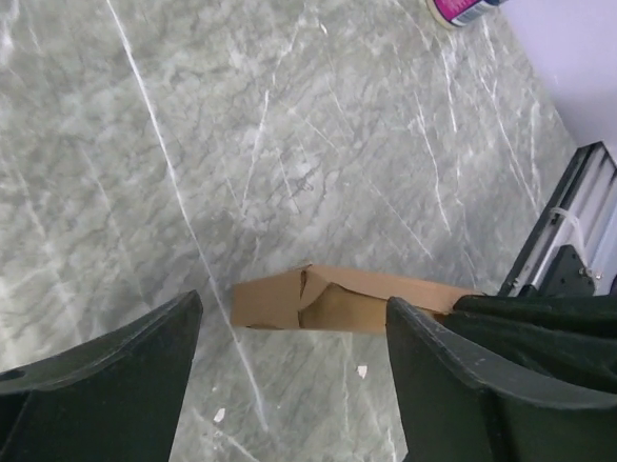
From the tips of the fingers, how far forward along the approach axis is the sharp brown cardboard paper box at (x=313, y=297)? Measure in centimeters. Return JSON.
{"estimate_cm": 1.8}
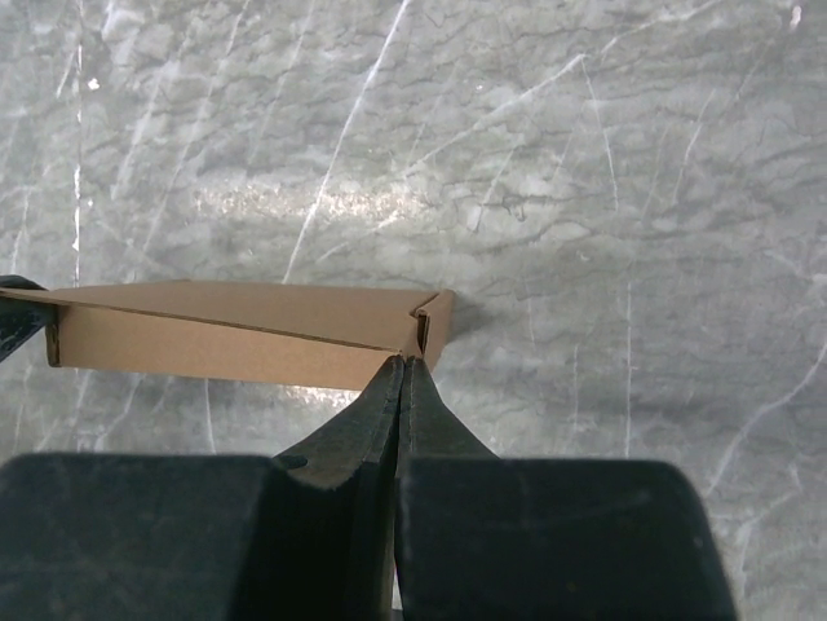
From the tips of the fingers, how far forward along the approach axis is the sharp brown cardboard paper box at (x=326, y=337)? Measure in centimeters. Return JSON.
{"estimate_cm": 1.1}
